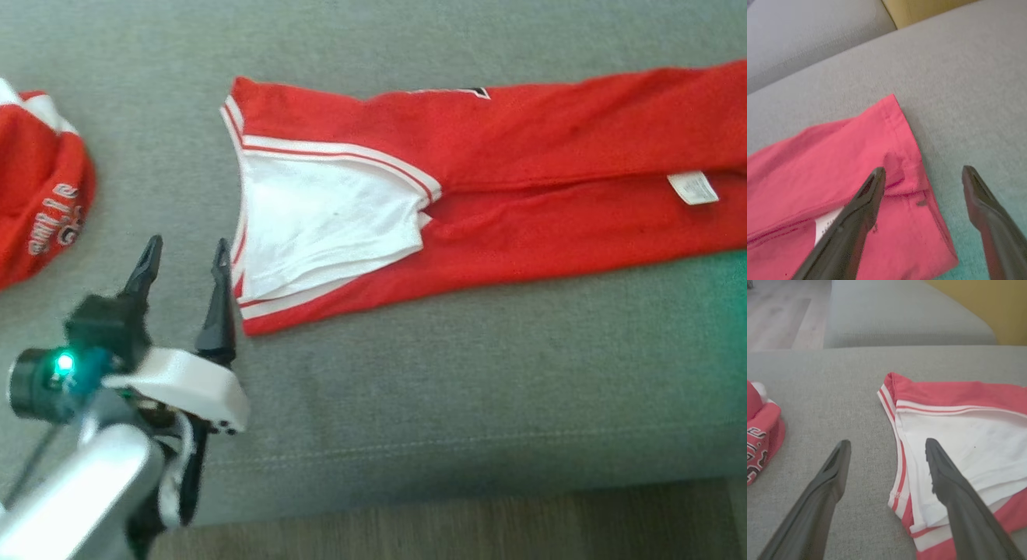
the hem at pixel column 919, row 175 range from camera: 5.4 inches
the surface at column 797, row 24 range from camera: 21.6 inches
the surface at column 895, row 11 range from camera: 19.0 inches
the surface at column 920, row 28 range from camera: 11.7 inches
